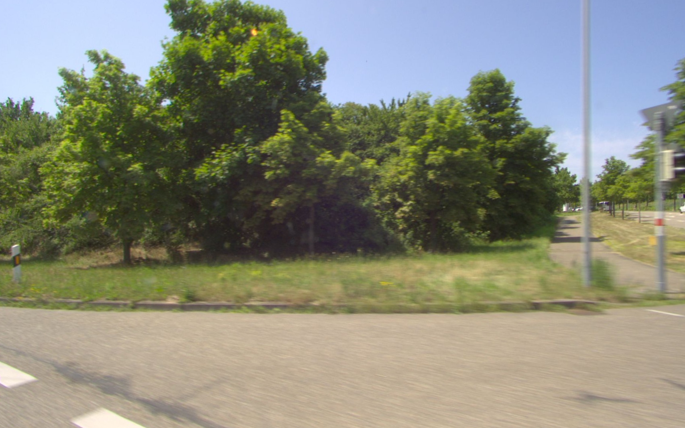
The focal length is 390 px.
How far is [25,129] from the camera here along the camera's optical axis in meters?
35.4

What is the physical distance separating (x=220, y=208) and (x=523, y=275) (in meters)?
10.9

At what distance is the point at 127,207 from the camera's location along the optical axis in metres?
13.5

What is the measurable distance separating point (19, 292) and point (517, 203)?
2394cm

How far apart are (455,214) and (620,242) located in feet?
35.7

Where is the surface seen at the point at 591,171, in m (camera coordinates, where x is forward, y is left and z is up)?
(8.05, -5.12, 0.83)

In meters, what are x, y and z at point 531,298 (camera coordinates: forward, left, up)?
(6.78, -3.29, -1.42)

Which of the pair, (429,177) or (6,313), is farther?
(429,177)

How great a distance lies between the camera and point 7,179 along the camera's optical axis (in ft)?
63.7

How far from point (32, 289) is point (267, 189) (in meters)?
8.09

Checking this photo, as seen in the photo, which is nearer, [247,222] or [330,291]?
[330,291]

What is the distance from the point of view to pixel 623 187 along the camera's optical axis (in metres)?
46.9

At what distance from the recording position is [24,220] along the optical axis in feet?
68.3

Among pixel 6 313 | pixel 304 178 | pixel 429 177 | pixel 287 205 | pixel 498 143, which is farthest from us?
pixel 498 143

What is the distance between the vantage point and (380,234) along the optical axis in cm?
1988

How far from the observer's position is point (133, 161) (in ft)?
49.6

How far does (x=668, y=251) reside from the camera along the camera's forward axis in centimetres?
1637

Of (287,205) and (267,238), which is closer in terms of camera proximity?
(287,205)

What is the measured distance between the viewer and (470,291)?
24.5ft

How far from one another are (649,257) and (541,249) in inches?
154

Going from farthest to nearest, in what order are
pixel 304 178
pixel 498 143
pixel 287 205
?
pixel 498 143 > pixel 287 205 > pixel 304 178

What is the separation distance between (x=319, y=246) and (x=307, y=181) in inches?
183

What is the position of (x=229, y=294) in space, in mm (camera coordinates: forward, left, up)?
(7177, 2050, -1413)
